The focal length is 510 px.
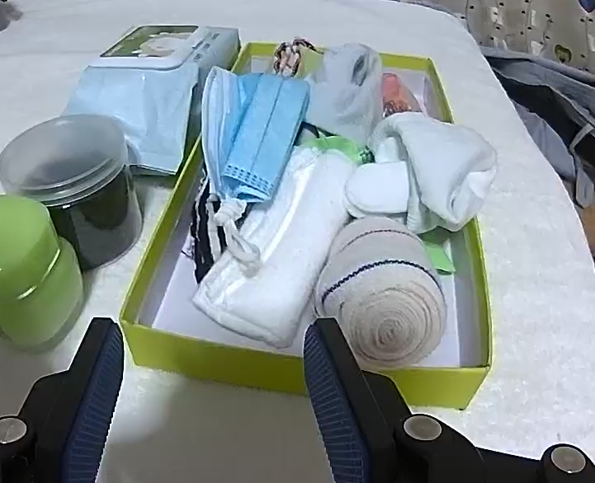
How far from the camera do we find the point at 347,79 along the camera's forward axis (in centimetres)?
27.9

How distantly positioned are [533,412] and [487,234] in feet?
0.374

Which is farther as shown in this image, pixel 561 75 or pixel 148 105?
pixel 561 75

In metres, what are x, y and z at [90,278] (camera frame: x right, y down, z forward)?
(-0.106, 0.020, 0.248)

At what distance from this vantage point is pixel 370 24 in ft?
1.688

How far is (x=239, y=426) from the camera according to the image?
0.198 meters

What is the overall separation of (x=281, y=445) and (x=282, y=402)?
0.065ft

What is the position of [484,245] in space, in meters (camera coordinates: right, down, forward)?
(0.108, 0.003, 0.279)

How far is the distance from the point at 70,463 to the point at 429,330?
0.418 ft

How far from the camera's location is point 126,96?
275mm

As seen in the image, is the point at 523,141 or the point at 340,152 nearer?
the point at 340,152

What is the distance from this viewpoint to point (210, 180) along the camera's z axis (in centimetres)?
24.5

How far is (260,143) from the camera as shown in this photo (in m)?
0.231

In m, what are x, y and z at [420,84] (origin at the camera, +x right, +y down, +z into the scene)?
(0.102, -0.124, 0.390)

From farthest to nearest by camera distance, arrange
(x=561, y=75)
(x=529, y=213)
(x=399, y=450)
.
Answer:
1. (x=561, y=75)
2. (x=529, y=213)
3. (x=399, y=450)

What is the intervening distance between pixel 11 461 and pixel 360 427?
2.29 inches

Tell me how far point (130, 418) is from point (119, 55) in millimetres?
216

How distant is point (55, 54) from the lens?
1.474ft

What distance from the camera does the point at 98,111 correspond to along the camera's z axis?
0.897 ft

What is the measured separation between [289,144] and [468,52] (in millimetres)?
343

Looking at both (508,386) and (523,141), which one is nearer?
(508,386)

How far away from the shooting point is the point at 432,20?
541 mm

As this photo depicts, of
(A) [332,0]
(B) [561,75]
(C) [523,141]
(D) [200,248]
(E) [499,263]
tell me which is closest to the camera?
(D) [200,248]
